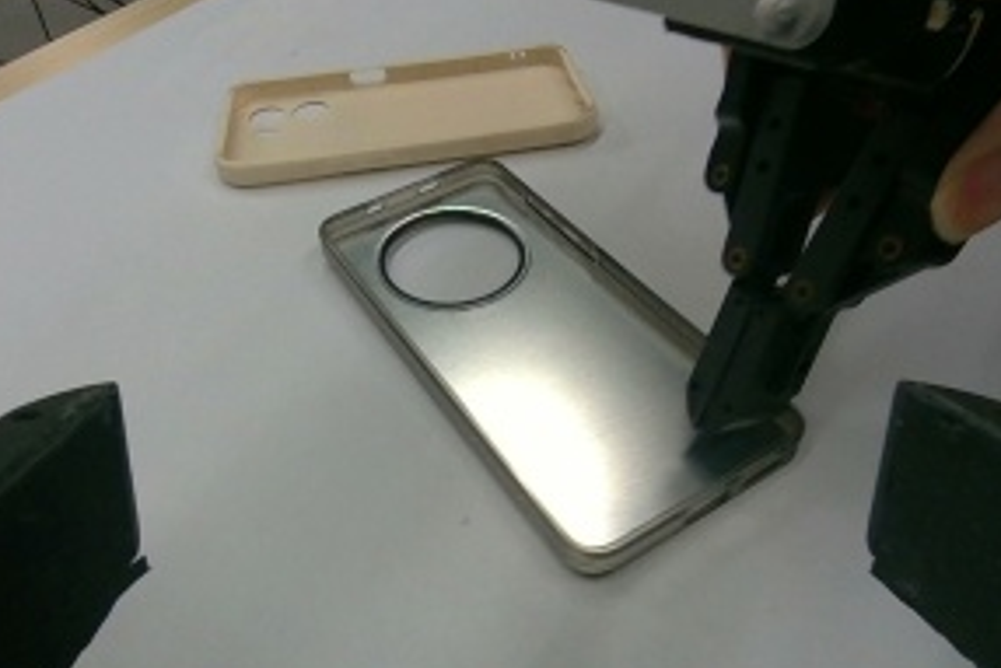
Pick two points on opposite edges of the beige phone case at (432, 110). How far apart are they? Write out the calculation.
Actual span ≈ 17.1 cm
Edges: (221, 137), (586, 92)
Apparent span = √((586 - 221)² + (137 - 92)²) = 368 px
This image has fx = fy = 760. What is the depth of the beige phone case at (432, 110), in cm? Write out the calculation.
Distance from the camera = focal length × actual span / apparent span = 760 × 17.1 / 368 = 35.3 cm
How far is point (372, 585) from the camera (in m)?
0.196
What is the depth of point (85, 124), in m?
0.385
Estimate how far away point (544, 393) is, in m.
0.237
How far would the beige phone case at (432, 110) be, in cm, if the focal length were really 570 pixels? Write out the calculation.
Distance from the camera = focal length × actual span / apparent span = 570 × 17.1 / 368 = 26.5 cm
